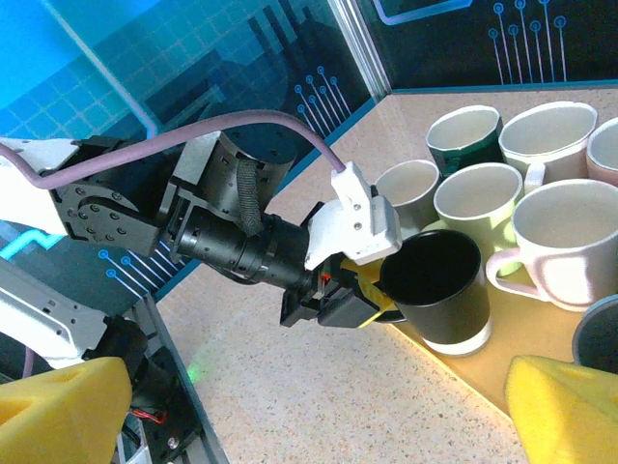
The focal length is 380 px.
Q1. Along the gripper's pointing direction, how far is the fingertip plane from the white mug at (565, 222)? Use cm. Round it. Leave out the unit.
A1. 22

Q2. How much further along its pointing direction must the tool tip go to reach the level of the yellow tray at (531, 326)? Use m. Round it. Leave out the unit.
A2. 0.21

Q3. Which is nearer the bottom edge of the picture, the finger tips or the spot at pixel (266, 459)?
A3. the spot at pixel (266, 459)

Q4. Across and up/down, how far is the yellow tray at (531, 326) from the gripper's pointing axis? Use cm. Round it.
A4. 21 to the right, 16 down

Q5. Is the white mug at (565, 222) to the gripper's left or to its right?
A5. right

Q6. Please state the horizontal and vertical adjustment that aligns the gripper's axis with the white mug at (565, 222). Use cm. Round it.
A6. 21 to the right, 6 down

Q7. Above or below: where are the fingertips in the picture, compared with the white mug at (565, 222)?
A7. below

